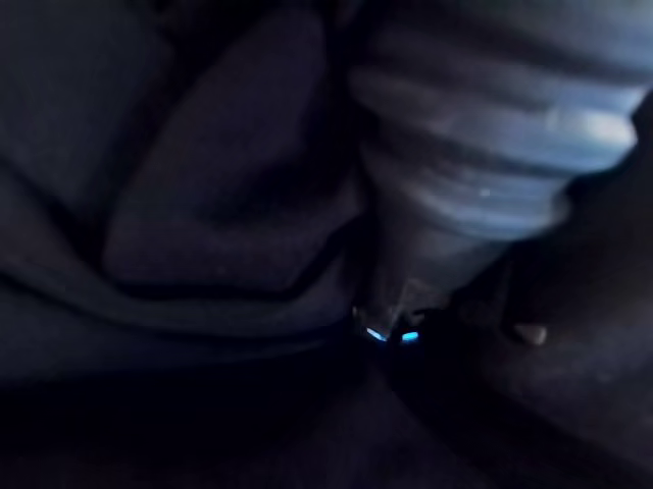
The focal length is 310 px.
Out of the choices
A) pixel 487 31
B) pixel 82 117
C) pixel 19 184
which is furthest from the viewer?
pixel 82 117

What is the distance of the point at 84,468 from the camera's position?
79 mm

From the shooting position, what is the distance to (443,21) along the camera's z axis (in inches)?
2.21

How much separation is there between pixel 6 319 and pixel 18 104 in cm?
5.5

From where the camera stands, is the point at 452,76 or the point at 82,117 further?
the point at 82,117

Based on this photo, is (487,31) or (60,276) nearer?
(487,31)

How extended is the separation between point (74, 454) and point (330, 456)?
67 millimetres

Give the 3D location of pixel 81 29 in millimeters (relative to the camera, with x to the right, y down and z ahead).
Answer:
(-86, -77, 103)

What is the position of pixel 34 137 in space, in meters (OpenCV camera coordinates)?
(-0.082, -0.032, 0.083)

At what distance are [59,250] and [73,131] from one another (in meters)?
0.046

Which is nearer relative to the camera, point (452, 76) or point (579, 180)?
point (452, 76)

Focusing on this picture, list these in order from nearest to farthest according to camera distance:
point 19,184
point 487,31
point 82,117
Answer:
point 487,31 < point 19,184 < point 82,117

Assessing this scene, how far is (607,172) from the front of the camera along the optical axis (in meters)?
0.084

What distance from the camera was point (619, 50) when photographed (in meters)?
0.053

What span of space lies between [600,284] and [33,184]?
15.9 centimetres

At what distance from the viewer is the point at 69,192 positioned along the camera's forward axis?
9.0cm

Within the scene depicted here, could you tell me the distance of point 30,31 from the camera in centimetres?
8.5

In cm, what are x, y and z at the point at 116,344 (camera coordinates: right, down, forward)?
(-6.3, 2.7, 8.9)

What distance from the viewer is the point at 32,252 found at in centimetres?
7.6

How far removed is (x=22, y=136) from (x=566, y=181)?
0.446 ft

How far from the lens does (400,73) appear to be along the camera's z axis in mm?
68

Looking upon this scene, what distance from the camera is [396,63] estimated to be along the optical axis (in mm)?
67

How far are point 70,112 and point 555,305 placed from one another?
6.63 inches
